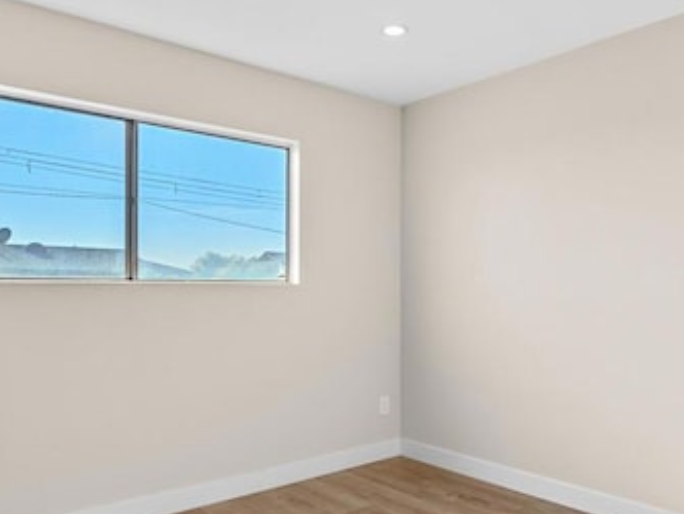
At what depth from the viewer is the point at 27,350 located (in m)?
2.97

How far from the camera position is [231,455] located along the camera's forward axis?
11.5 ft

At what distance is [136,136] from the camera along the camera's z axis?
3401 millimetres

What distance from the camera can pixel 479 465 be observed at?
3601 mm

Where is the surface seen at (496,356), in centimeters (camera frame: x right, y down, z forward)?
(93, 60, 355)

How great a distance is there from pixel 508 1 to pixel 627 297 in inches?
58.9

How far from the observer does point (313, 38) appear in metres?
3.23

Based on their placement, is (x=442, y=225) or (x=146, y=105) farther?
(x=442, y=225)

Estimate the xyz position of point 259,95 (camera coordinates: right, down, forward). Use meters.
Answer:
(-0.44, -0.92, 3.71)

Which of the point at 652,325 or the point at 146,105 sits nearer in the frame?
the point at 652,325

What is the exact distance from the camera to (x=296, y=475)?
3.71 meters

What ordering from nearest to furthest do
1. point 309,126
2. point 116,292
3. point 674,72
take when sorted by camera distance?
point 674,72
point 116,292
point 309,126

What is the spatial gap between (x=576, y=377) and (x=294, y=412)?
5.50ft

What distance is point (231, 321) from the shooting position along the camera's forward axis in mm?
3552

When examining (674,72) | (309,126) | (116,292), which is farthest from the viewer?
(309,126)

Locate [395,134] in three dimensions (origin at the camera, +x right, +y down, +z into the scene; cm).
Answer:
(39, -84, 432)

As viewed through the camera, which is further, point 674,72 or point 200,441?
point 200,441

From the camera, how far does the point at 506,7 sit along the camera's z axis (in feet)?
9.05

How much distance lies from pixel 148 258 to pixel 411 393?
6.16ft

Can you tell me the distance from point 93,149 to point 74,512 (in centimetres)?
173

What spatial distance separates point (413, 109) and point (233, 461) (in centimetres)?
252

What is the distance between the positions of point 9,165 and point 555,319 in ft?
9.00

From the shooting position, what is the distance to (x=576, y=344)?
3.09 metres
